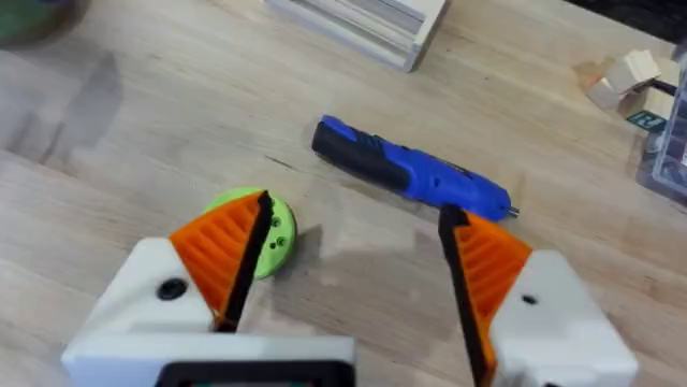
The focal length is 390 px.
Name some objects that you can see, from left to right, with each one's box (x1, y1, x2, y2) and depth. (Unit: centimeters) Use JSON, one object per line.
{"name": "green round disc", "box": [204, 187, 296, 278], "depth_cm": 37.0}
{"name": "blue electric screwdriver", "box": [311, 115, 520, 221], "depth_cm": 35.9}
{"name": "wooden block", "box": [586, 78, 625, 110], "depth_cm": 42.7}
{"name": "wooden block", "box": [605, 51, 660, 94], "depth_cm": 38.9}
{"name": "wooden block", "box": [620, 87, 675, 132], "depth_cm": 41.5}

